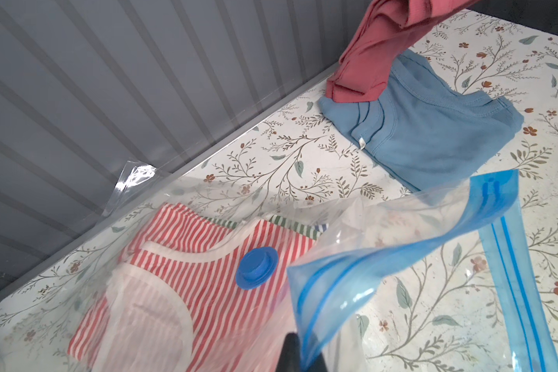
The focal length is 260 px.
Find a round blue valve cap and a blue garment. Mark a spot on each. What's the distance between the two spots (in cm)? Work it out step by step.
Round blue valve cap: pixel (258, 263), depth ≈ 30.1 cm
Blue garment: pixel (430, 131), depth ≈ 37.1 cm
Gap in the image plane ≈ 28.0 cm
Depth gap = 37.1 - 30.1 = 7.0 cm
Distance = sqrt(gap in the image plane^2 + depth gap^2) = sqrt(28.0^2 + 7.0^2) = 28.9 cm
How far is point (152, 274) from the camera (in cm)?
33.0
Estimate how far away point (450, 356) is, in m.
0.253
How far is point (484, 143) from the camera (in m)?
0.337
